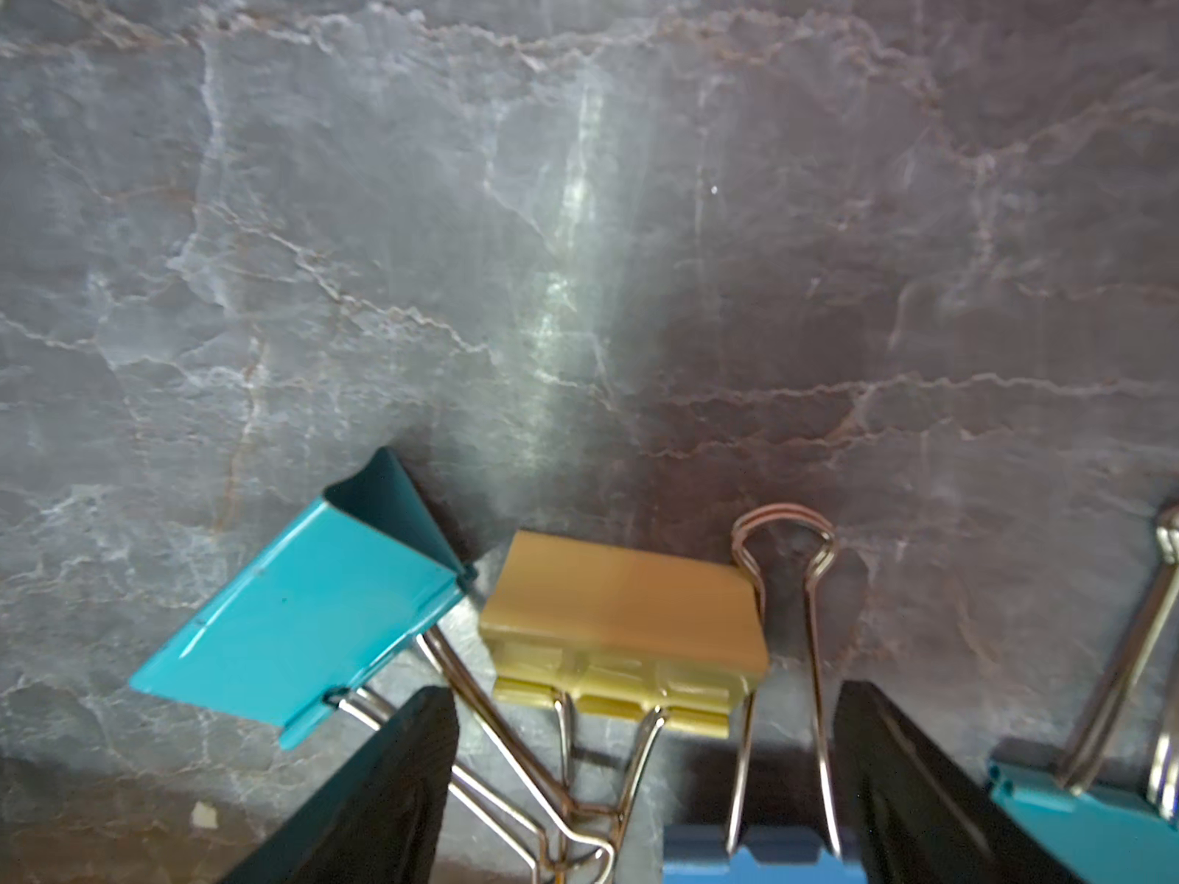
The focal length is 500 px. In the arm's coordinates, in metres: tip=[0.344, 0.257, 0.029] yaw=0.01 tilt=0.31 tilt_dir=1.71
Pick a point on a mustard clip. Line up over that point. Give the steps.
Mustard clip: at (620, 603)
Where the gripper would land: (642, 704)
Offset right in the image ≈ -0.004 m
Offset up in the image ≈ 0.020 m
Image right, in the arm's axes = (cos(yaw), sin(yaw)) = (cos(0.01), sin(0.01)) = (1.000, 0.010)
Image up, in the arm's axes = (-sin(yaw), cos(yaw)) = (-0.010, 1.000)
Move = offset right × image right + offset up × image up = -0.004 × (1.000, 0.010) + 0.020 × (-0.010, 1.000) = (-0.004, 0.020) m
Goal = tip + move = (0.344, 0.257) + (-0.004, 0.020) = (0.340, 0.277) m
Length of the move = √((-0.004)² + 0.020²) = 0.02040 m
Lined up before moving (within 0.02 m)? 0.02040 ≥ 0.02, so no
